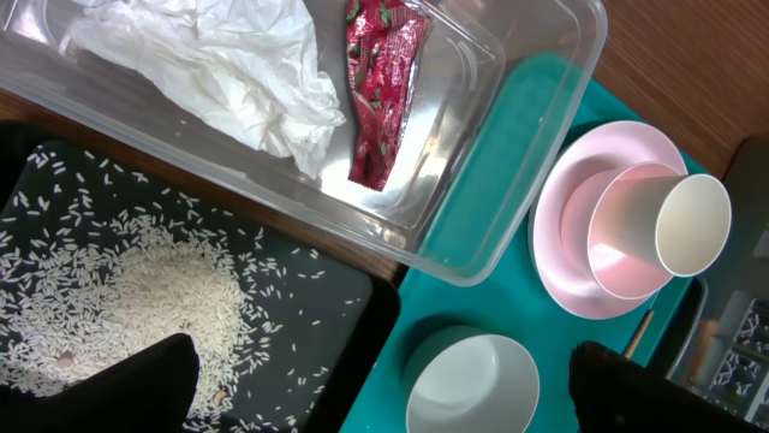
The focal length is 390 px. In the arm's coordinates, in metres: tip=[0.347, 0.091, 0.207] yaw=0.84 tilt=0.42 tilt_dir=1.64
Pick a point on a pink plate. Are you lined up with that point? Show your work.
Pink plate: at (565, 259)
Where the gripper would land: (303, 222)
Error right in the image ~ 0.242 m
Error up in the image ~ -0.045 m
Image right, in the arm's axes = (cos(yaw), sin(yaw)) = (cos(0.84), sin(0.84)) = (0.667, 0.745)
Image up, in the arm's axes = (-sin(yaw), cos(yaw)) = (-0.745, 0.667)
Move = error right * image right + error up * image up = 0.242 * (0.667, 0.745) + (-0.045) * (-0.745, 0.667) = (0.195, 0.150) m
Goal = tip + move = (0.347, 0.091) + (0.195, 0.150) = (0.542, 0.241) m
Distance to move = sqrt(0.195**2 + 0.150**2) = 0.246 m
Lined up (within 0.02 m)? 0.246 >= 0.02, so no
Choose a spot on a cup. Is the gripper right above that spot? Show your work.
Cup: at (690, 223)
Where the gripper would land: (303, 222)
Error right in the image ~ 0.284 m
Error up in the image ~ 0.001 m
Image right, in the arm's axes = (cos(yaw), sin(yaw)) = (cos(0.84), sin(0.84)) = (0.667, 0.745)
Image up, in the arm's axes = (-sin(yaw), cos(yaw)) = (-0.745, 0.667)
Move = error right * image right + error up * image up = 0.284 * (0.667, 0.745) + 0.001 * (-0.745, 0.667) = (0.189, 0.212) m
Goal = tip + move = (0.347, 0.091) + (0.189, 0.212) = (0.536, 0.303) m
Distance to move = sqrt(0.189**2 + 0.212**2) = 0.284 m
Lined up (within 0.02 m)? 0.284 >= 0.02, so no
